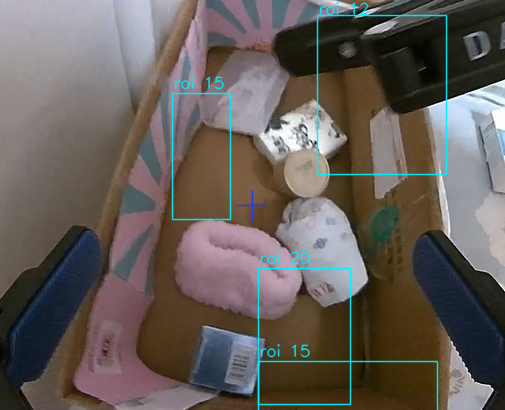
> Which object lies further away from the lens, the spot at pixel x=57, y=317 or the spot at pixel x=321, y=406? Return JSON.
{"answer": "spot at pixel x=321, y=406"}
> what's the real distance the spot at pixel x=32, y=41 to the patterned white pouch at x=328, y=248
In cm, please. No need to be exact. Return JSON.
{"answer_cm": 22}
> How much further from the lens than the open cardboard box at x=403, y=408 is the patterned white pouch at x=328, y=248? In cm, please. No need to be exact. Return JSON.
{"answer_cm": 5}
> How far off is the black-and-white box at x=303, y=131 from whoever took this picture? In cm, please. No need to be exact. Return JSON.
{"answer_cm": 31}
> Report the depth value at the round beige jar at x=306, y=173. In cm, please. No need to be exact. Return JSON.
{"answer_cm": 27}
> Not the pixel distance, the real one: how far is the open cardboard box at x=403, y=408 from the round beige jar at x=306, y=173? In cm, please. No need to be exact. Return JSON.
{"answer_cm": 17}
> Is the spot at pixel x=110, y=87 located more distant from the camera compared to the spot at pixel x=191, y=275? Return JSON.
{"answer": true}
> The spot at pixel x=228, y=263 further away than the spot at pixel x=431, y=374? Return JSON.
{"answer": true}
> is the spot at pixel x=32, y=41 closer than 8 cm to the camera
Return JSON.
{"answer": false}
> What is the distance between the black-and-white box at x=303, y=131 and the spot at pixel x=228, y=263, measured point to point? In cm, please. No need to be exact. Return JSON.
{"answer_cm": 14}
